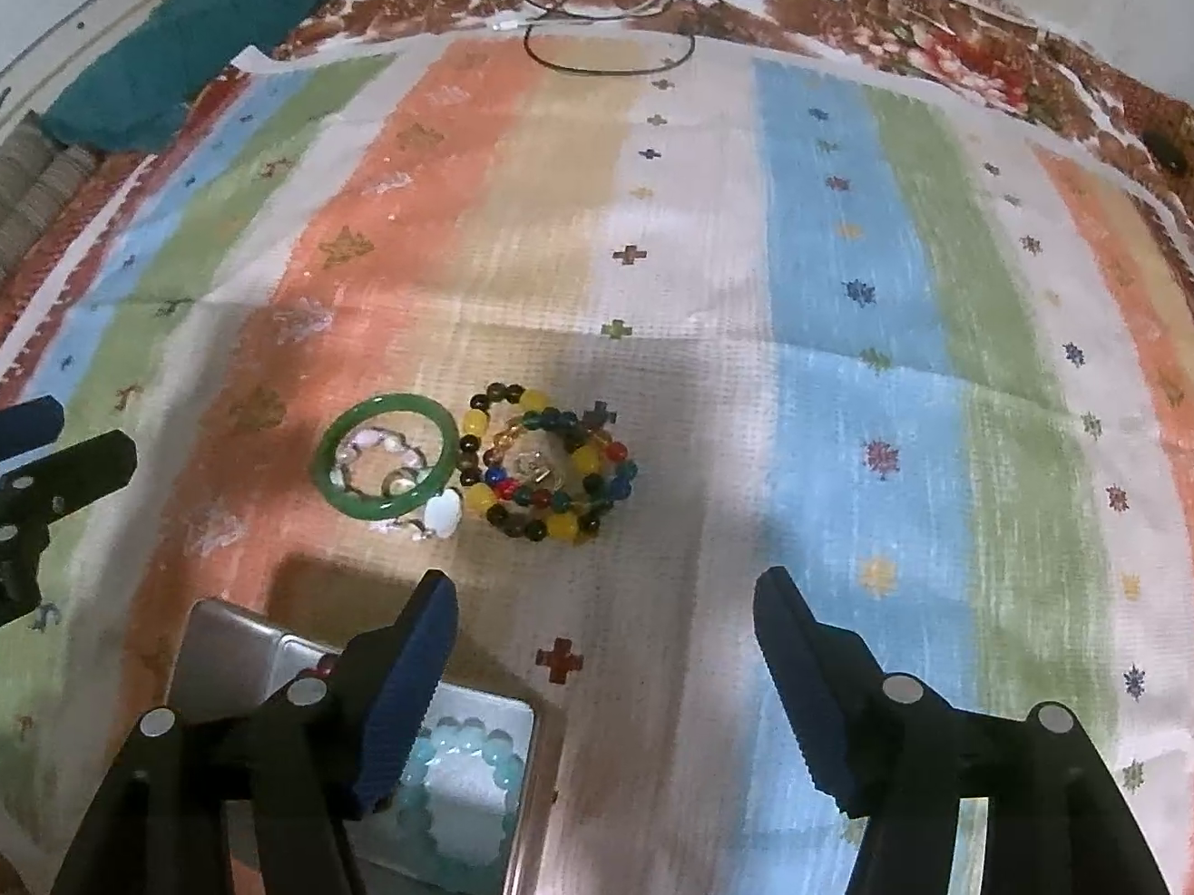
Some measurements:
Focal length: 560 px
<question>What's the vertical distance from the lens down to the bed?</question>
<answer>about 0.233 m</answer>
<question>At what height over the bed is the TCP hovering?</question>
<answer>about 0.101 m</answer>
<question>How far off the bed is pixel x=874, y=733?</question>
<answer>about 0.152 m</answer>
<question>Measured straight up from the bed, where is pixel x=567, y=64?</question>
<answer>about 0.000 m</answer>
